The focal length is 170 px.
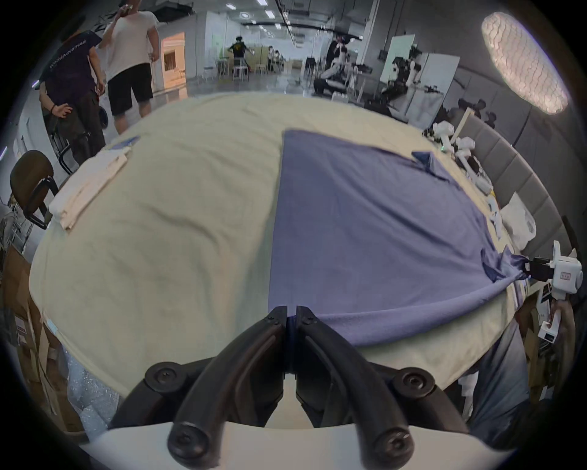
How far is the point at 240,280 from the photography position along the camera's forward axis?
179 mm

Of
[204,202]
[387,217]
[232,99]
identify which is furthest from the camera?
[232,99]

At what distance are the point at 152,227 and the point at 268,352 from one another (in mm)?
239

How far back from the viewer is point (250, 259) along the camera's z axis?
0.638 ft

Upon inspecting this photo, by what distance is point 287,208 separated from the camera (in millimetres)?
244

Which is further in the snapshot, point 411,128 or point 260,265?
point 411,128

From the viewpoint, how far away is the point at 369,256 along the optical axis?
0.216 m

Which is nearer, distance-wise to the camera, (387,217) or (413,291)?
(413,291)

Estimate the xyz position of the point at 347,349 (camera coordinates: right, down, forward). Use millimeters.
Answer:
(23, 49, 63)

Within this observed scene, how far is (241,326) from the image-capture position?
152 millimetres

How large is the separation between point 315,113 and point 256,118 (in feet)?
0.769

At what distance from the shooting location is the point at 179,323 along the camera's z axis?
14.0 cm

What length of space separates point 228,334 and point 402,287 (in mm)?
217

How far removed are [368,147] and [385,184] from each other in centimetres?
16.9

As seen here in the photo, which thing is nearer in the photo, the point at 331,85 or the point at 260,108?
the point at 260,108

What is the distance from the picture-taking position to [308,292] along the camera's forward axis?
0.595ft

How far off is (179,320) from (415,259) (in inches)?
12.69

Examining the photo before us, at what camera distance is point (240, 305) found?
0.537 ft

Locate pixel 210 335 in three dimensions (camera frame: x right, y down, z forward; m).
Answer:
(-0.083, 0.099, 0.142)

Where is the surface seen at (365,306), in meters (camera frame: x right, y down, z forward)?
(0.082, 0.081, 0.177)

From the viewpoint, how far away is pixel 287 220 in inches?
9.12

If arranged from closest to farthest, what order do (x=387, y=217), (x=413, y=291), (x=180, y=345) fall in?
1. (x=180, y=345)
2. (x=413, y=291)
3. (x=387, y=217)

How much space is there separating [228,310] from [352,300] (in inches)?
5.31
